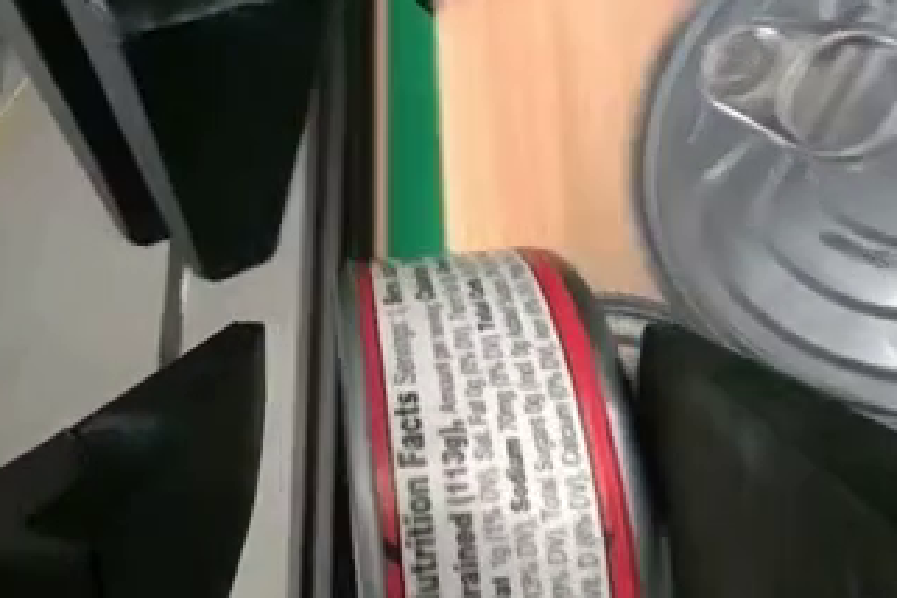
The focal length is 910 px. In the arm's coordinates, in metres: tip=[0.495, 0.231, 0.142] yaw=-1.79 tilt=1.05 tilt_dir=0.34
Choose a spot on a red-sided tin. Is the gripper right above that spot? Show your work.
Red-sided tin: at (504, 535)
Going straight down, the gripper lands at: (462, 355)
Error right in the image ≈ 0.007 m
Error up in the image ≈ -0.021 m
Image right, in the arm's axes = (cos(yaw), sin(yaw)) = (cos(-1.79), sin(-1.79)) = (-0.217, -0.976)
Image up, in the arm's axes = (-sin(yaw), cos(yaw)) = (0.976, -0.217)
Move = error right · image right + error up · image up = 0.007 · (-0.217, -0.976) + (-0.021) · (0.976, -0.217) = (-0.022, -0.002) m
Goal = tip + move = (0.495, 0.231) + (-0.022, -0.002) = (0.473, 0.229) m
Length of the move = √((-0.022)² + (-0.002)²) = 0.022 m
Lined up (within 0.02 m)? 0.022 ≥ 0.02, so no
